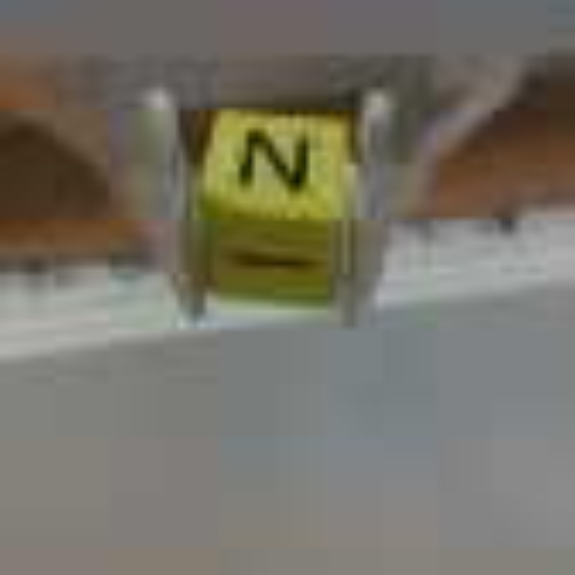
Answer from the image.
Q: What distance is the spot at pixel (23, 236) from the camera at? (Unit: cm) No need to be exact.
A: 30 cm
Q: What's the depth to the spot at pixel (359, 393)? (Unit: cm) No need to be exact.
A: 27 cm
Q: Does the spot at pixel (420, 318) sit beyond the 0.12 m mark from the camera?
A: yes
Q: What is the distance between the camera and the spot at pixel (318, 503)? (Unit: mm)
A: 284 mm
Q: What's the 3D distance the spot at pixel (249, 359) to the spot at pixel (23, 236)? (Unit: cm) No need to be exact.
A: 12 cm
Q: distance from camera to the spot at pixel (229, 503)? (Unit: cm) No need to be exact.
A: 28 cm
